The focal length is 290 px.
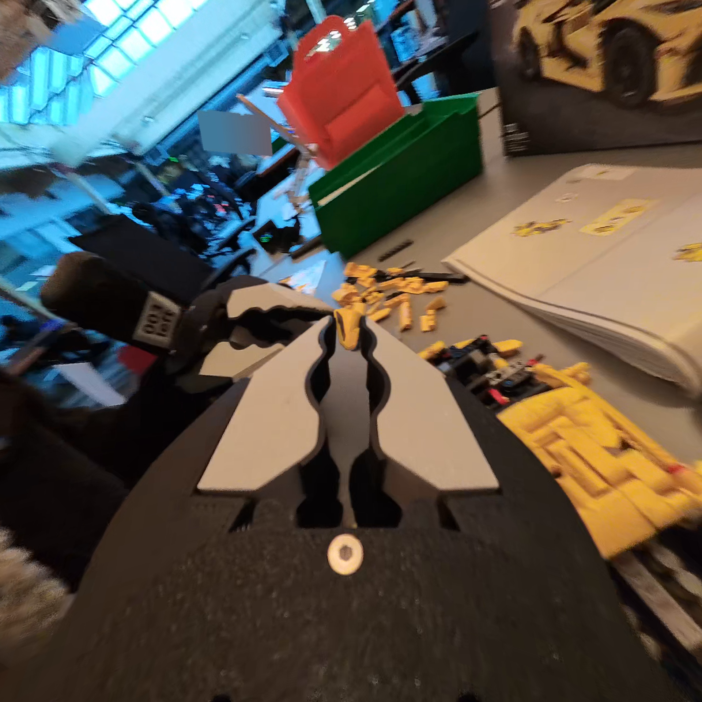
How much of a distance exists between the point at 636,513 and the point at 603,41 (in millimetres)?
436

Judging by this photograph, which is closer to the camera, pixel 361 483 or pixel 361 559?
pixel 361 559

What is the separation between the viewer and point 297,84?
0.80 meters

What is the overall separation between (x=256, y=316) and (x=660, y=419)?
0.833 ft

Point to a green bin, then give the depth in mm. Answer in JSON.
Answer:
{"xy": [399, 190], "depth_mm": 465}

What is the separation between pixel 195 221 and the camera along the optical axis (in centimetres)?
405.1

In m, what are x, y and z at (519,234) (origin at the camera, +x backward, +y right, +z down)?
(-0.329, 0.187, -0.130)

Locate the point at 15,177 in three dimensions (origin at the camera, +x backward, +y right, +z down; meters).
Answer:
(-4.650, -5.302, -2.745)

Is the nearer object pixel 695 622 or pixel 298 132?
pixel 695 622

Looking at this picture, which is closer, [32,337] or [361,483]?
[361,483]

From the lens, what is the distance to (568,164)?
0.37 metres

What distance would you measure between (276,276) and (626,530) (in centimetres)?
66.8

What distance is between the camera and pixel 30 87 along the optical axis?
3.97 m

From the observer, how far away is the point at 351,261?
0.52 m

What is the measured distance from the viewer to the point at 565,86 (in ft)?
1.12

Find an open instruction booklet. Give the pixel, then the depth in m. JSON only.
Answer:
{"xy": [588, 285], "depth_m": 0.230}

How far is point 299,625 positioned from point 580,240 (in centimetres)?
35.2

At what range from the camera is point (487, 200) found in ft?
1.37

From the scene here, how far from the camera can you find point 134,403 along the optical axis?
12.33 inches
